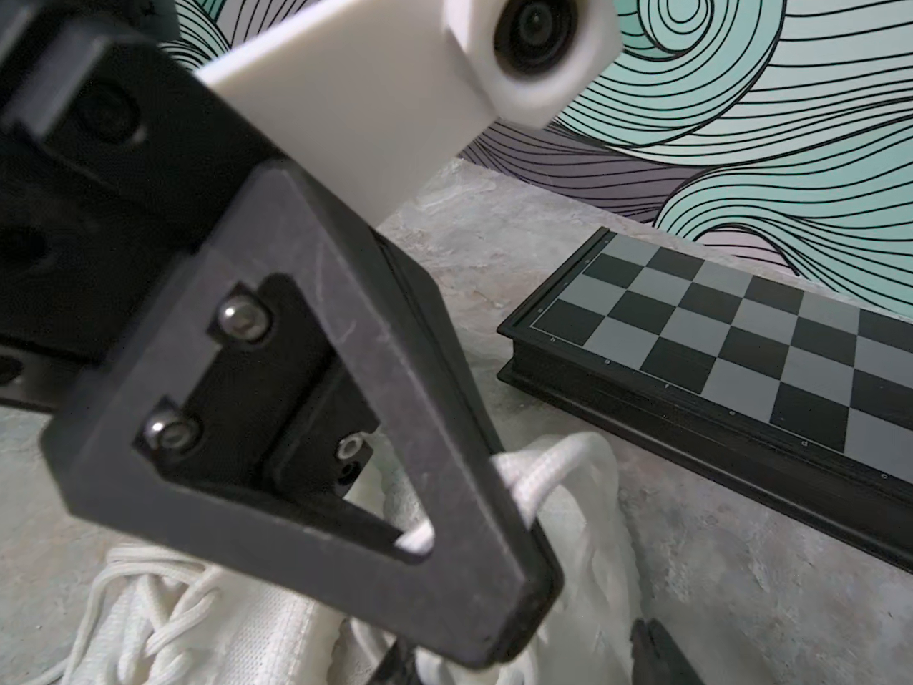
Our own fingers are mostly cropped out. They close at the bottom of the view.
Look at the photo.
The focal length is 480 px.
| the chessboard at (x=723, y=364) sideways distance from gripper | Right by 114 mm. |
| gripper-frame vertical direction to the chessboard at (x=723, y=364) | Down. |
